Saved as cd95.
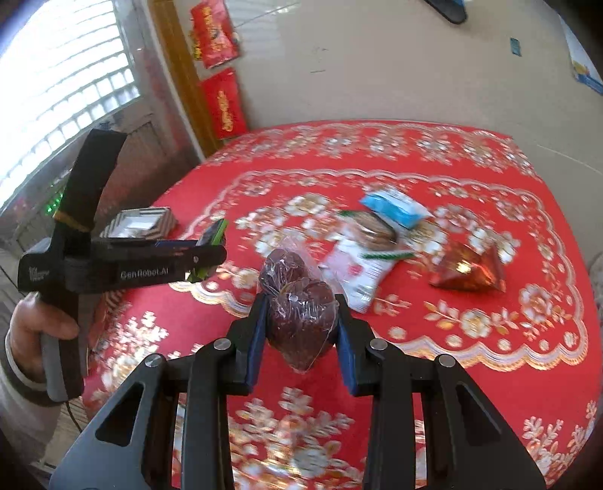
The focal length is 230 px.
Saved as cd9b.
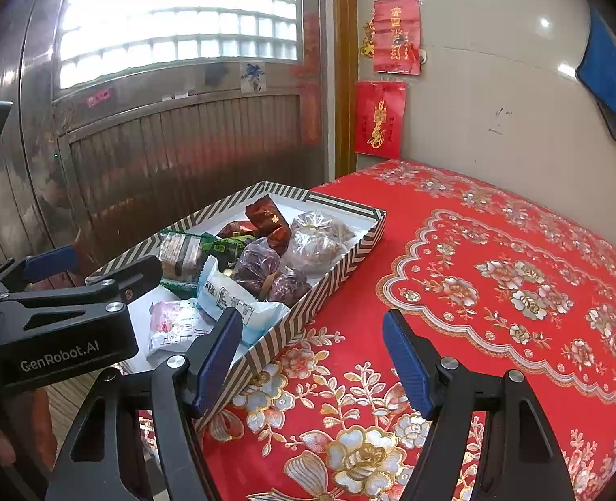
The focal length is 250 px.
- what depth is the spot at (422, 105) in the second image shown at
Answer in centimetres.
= 60.1
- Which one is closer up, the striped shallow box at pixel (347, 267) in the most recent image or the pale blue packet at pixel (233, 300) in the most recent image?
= pale blue packet
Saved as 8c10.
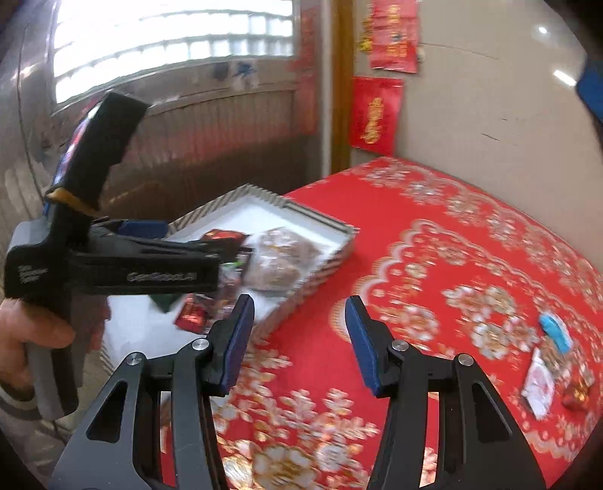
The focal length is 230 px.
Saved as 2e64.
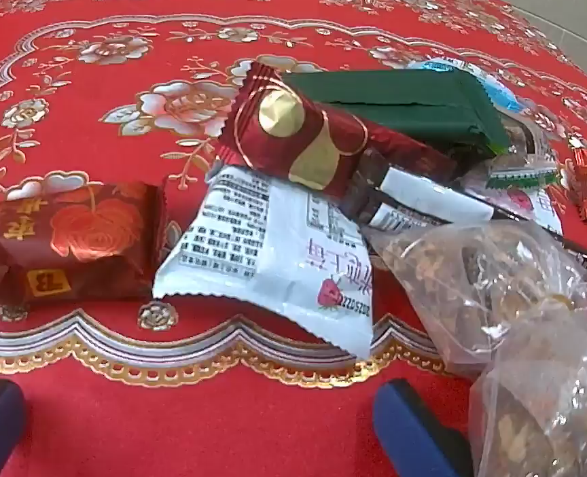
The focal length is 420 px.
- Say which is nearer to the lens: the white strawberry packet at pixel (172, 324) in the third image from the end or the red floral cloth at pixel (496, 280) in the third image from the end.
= white strawberry packet
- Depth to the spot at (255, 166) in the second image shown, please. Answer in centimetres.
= 62.2
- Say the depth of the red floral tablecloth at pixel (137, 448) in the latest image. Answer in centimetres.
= 9.7
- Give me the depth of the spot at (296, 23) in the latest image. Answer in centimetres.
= 29.7
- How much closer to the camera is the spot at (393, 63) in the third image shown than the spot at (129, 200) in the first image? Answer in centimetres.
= 11.4
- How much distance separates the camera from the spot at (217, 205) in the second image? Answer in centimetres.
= 35.9
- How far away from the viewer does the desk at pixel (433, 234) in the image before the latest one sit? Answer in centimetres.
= 34.1
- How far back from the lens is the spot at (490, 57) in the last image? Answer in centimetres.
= 33.7
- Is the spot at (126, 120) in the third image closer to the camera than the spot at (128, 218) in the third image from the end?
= yes
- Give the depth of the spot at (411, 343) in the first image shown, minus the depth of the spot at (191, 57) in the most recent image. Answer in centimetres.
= -7.9
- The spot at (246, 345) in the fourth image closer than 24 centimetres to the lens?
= yes
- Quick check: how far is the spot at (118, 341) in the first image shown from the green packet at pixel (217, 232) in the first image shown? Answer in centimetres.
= 21.5
